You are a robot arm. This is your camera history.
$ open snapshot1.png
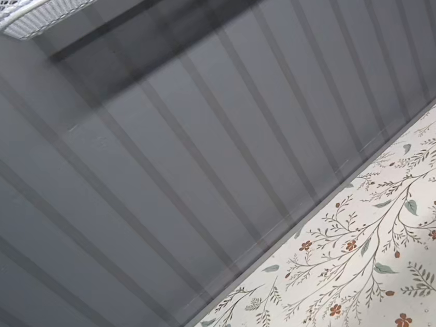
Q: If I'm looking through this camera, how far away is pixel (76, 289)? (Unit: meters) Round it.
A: 0.50 m.
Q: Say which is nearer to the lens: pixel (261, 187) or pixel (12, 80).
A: Pixel (12, 80).
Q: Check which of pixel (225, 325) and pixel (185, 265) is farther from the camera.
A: Pixel (185, 265).
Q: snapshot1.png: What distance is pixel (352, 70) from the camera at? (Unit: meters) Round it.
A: 0.54 m.
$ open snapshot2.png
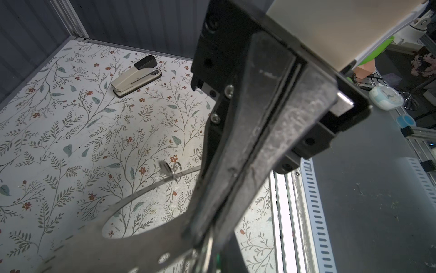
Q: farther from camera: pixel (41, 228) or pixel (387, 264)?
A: Pixel (387, 264).
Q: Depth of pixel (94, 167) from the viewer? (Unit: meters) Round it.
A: 0.36 m.
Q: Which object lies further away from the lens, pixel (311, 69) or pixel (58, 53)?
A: Pixel (58, 53).
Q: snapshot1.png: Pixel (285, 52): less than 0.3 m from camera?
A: No.
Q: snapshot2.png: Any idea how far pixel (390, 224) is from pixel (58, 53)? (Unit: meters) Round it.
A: 1.08 m.
